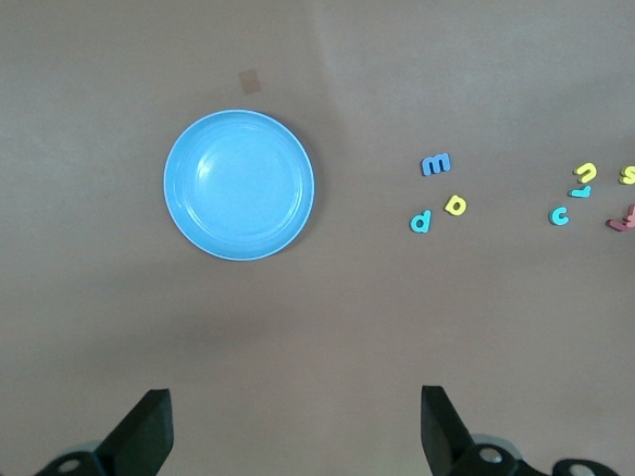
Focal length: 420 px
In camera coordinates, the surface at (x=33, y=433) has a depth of 0.644 m.
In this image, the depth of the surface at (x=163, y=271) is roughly 0.598 m.
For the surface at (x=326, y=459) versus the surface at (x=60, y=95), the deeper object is the surface at (x=326, y=459).
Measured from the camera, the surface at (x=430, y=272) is 0.600 m away.
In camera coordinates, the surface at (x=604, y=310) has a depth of 0.611 m.
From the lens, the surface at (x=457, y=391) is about 0.634 m away.
